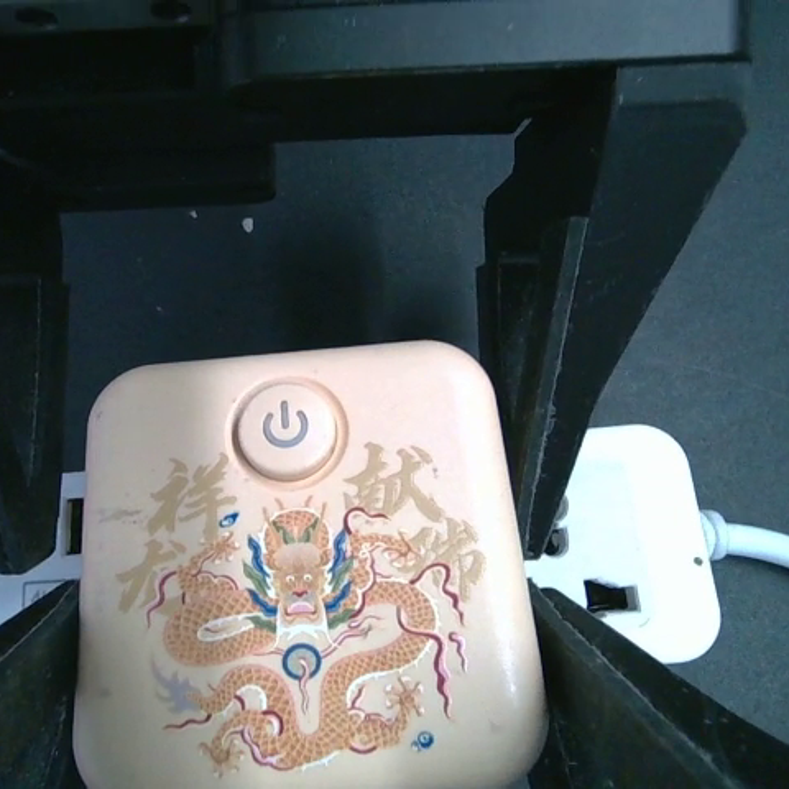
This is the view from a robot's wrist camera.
Which is further off, the power button at pixel x=285, y=426 or the white power strip at pixel x=636, y=546?
Answer: white power strip
What distance separates the power button at pixel x=285, y=426 from the white power strip at pixel x=636, y=546 (cm)? No need to be exact.
Answer: 9
